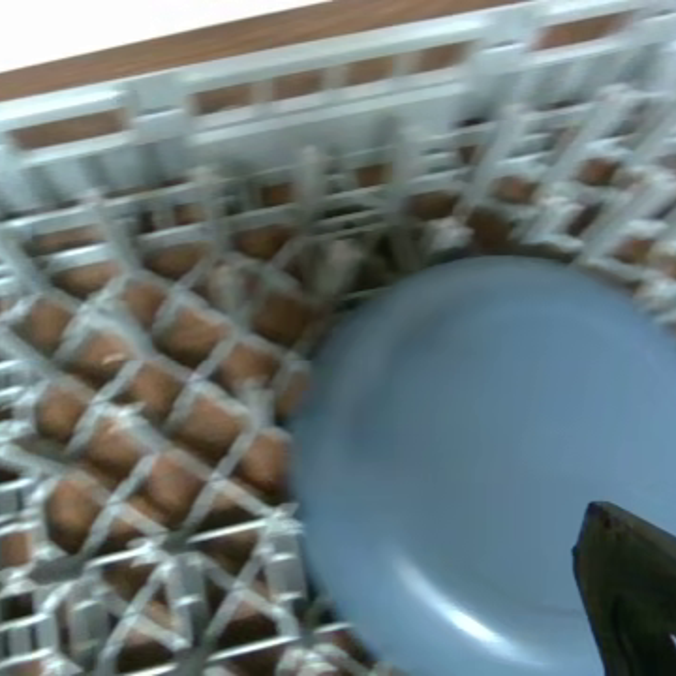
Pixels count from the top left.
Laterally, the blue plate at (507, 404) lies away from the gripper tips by 4 inches right.
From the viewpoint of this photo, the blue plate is 10 inches away.
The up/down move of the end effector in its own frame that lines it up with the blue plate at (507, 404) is 2 inches down.
